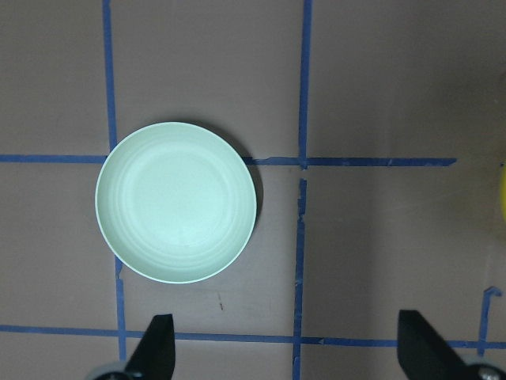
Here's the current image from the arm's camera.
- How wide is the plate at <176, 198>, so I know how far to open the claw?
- 19.8 cm, roughly.
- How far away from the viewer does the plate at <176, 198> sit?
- 46.9 cm, roughly.
